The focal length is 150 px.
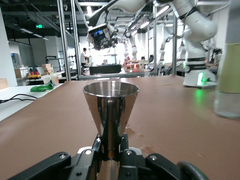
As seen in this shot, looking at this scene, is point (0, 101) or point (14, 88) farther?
point (14, 88)

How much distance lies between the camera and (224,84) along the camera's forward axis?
456 millimetres

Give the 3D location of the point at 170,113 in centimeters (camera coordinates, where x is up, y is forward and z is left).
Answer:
(-8.1, 53.0, -18.2)

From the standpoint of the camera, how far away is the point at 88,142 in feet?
1.211

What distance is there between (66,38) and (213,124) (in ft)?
4.623

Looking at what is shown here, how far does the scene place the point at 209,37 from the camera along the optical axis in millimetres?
780

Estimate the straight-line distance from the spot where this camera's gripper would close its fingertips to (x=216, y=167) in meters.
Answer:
0.223

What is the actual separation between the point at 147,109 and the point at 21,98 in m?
0.801

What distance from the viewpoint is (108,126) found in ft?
0.378

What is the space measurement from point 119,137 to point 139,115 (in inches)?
16.18

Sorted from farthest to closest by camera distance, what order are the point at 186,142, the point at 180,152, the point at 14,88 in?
the point at 14,88, the point at 186,142, the point at 180,152

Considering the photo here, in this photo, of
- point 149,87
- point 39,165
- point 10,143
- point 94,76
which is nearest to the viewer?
point 39,165

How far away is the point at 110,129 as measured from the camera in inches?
4.61

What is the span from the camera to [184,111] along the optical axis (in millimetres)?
544

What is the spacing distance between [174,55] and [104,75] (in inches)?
39.71

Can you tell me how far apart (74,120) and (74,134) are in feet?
0.331

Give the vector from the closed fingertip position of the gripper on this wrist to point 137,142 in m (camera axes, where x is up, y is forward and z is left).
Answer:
(-0.063, 0.193, -0.050)

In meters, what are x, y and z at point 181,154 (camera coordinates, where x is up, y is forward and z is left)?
(-0.133, 0.304, -0.129)

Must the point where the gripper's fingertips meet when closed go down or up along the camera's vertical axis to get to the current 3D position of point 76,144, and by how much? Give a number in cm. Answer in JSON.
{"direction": "down", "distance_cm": 7.1}

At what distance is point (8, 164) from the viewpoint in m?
0.301

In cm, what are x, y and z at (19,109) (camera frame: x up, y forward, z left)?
(-8.5, 69.7, 49.2)

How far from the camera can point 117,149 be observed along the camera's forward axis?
132 mm

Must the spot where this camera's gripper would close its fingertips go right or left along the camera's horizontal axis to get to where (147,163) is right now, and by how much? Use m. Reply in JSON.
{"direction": "right", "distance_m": 0.030}

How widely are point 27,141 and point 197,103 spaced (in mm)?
630

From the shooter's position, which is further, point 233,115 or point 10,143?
point 233,115

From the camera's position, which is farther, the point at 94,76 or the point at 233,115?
the point at 94,76

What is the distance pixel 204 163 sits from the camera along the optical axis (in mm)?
275
